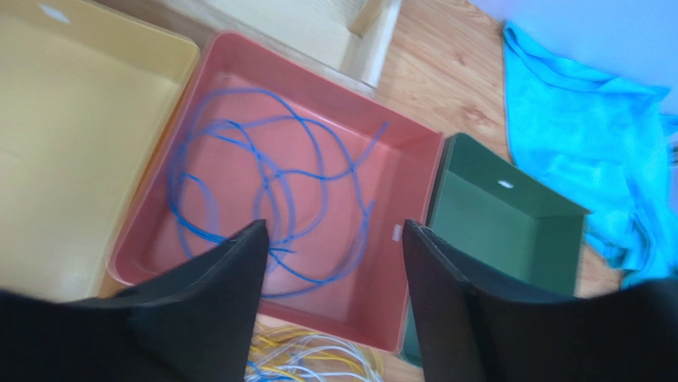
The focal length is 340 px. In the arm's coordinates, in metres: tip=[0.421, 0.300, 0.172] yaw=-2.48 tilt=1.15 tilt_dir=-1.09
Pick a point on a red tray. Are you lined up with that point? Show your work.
Red tray: pixel (414, 199)
Spot straight below the gripper: (268, 248)
Gap right in the picture ~ 0.113 m
Gap up in the picture ~ 0.041 m
Picture right, in the arm's axes = (cos(yaw), sin(yaw)) = (cos(-2.48), sin(-2.48)) = (-0.789, -0.614)
Picture up, in the arm's axes = (-sin(yaw), cos(yaw)) = (0.614, -0.789)
Move = gap right * picture right + gap up * picture up = 0.113 * (-0.789, -0.614) + 0.041 * (0.614, -0.789) = (-0.064, -0.102) m
New position = tip + move = (0.421, 0.300) + (-0.064, -0.102) = (0.357, 0.198) m
Length of the move = sqrt((-0.064)**2 + (-0.102)**2) = 0.120 m
Lined up (within 0.02 m)? 0.120 >= 0.02, so no
